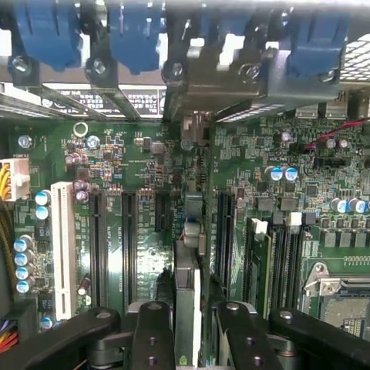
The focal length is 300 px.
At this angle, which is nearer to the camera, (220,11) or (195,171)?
(220,11)

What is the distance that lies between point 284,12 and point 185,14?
23 millimetres

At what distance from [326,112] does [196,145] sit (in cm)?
7.8

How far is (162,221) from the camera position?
19.5 centimetres

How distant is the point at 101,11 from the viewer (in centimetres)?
6.9

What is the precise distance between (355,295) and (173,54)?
212mm

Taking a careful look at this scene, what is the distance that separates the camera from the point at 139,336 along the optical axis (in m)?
0.09

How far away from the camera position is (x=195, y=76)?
0.269 ft

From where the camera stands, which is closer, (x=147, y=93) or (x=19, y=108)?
(x=19, y=108)

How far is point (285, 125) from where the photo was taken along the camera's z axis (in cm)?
19.5

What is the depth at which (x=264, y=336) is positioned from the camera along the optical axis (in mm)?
87

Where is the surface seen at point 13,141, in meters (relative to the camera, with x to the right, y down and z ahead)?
(-0.106, -0.027, 0.182)

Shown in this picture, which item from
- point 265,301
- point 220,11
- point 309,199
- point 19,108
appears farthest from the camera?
point 309,199

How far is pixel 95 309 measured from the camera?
0.10 m

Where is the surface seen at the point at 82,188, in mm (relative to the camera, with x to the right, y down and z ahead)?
(-63, 2, 182)

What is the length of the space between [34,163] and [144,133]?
0.07 meters

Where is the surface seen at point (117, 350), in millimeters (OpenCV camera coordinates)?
(-21, 51, 91)

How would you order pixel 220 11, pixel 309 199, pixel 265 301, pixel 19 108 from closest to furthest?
pixel 220 11 < pixel 19 108 < pixel 265 301 < pixel 309 199

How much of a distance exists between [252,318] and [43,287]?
15.2cm

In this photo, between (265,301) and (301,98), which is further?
(265,301)

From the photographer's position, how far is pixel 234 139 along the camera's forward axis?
0.637 ft

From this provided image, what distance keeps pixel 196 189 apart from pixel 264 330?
0.347ft

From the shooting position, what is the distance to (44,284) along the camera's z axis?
195 mm
